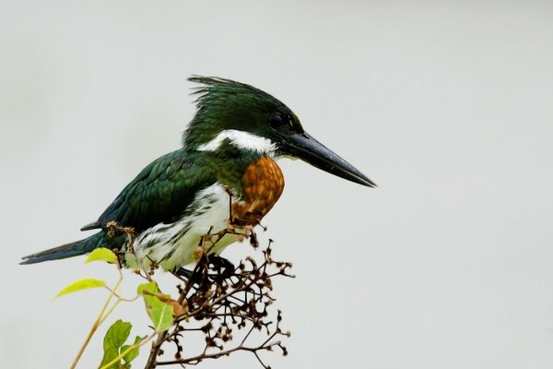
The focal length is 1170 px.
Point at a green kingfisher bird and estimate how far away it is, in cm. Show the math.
Pixel: (209, 178)
Opposite edges: (21, 261), (298, 120)
Span in the image = √((298 - 21)² + (261 - 120)²) = 311 px
Real span ≈ 20.8 cm
Distance = focal length × real span / span in the image = 1170 × 20.8 / 311 = 78.3 cm
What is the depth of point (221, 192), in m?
0.771
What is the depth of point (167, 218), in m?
0.787
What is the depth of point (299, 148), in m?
0.792
